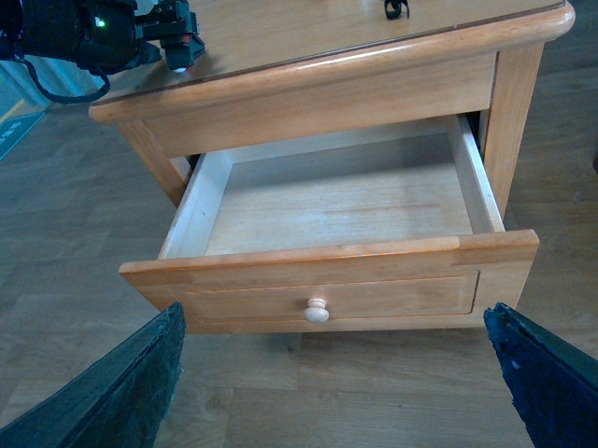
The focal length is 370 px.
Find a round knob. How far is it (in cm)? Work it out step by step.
Position in the image: (316, 313)
Endpoints: (316, 298), (316, 322)
Span in pixels = 322 − 298 = 24 px
Physical span ≈ 2.2 cm
Depth = focal length × physical span ÷ span in pixels = 370 × 2.2 ÷ 24 = 33.9 cm
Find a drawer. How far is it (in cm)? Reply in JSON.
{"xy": [362, 229], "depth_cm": 45.5}
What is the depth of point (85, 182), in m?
1.26
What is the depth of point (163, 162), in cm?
47.1
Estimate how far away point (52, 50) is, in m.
0.30
